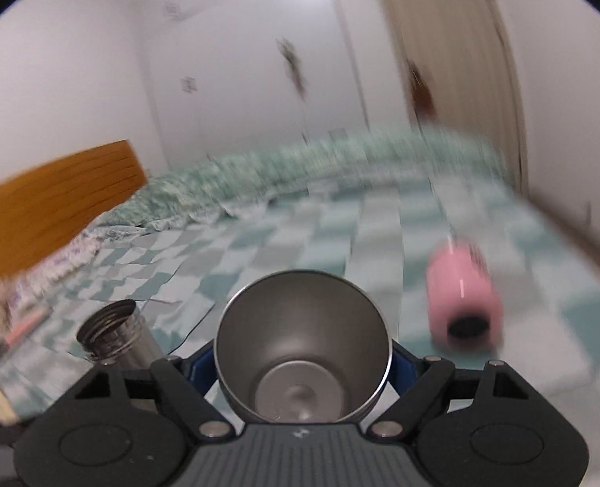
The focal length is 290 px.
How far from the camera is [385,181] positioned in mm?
850

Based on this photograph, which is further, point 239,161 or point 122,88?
point 122,88

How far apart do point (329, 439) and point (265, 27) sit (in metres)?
2.430

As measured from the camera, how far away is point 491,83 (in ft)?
5.103

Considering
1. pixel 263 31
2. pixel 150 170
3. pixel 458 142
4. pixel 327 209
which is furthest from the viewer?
pixel 150 170

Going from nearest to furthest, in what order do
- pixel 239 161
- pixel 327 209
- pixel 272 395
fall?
pixel 272 395
pixel 327 209
pixel 239 161

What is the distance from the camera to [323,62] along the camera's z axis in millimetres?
1825

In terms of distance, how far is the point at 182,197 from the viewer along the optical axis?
1.191m

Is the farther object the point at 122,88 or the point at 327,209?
the point at 122,88

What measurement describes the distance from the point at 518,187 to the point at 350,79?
1.495 metres

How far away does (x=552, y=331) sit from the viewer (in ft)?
0.705

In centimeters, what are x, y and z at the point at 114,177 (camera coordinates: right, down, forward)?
(-129.9, -49.7, 174.3)

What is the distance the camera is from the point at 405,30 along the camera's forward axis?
62.08 inches

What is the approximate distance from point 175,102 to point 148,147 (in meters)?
0.448

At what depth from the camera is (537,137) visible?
1497 mm

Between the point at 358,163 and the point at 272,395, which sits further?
the point at 358,163

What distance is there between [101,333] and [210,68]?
2.423 metres

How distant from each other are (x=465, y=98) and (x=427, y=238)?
71.85 inches

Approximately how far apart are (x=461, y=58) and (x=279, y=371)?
229.4cm

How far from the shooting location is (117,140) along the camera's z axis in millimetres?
1864

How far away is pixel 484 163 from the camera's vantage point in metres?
0.804

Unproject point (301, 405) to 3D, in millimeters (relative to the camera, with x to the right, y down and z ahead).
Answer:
(0, 77, 125)

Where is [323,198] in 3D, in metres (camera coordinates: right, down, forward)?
(0.069, -0.137, 0.887)
